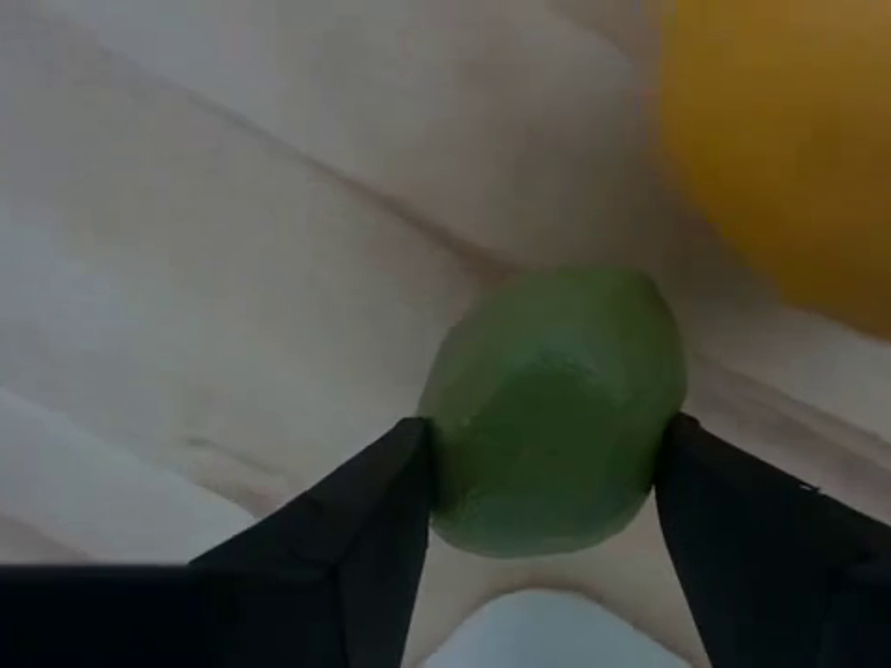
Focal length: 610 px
1. If you stretched a string from the yellow fruit near [869, 119] straight to the green oval fruit near [552, 396], how long would it be in inches?
Just about 2.2 inches.
2. 0.81 inches wide hole, the green oval fruit near [552, 396] pass or not
(Y/N)
N
3. Along the viewing direction, how far away is the green oval fruit near [552, 396] in inches?
3.6 inches or so.
4. camera to the yellow fruit near [869, 119] distance pls
Report lengths in inches.
2.9 inches from the camera.
